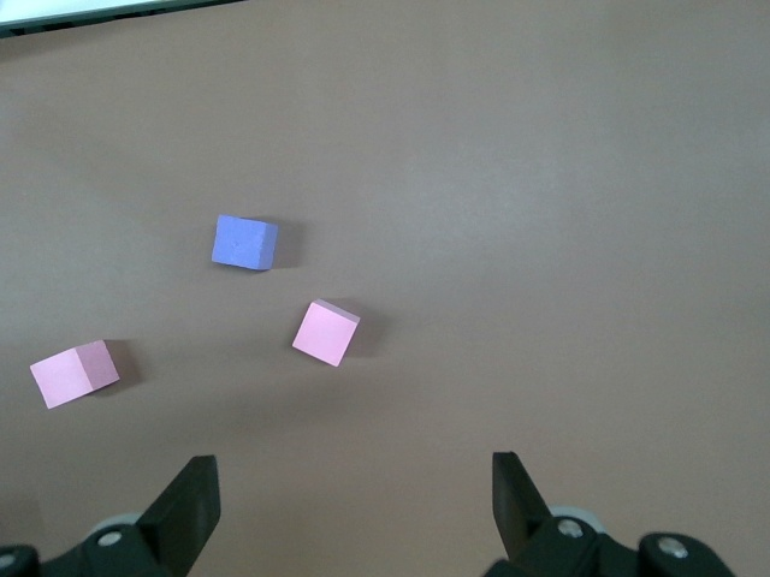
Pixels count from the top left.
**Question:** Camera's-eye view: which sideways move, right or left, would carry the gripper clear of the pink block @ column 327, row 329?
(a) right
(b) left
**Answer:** (a) right

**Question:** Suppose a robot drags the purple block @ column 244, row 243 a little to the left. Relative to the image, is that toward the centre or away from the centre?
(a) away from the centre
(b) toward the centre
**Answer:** (a) away from the centre

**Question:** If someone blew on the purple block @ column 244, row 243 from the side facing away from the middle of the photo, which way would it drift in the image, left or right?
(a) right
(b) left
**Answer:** (a) right

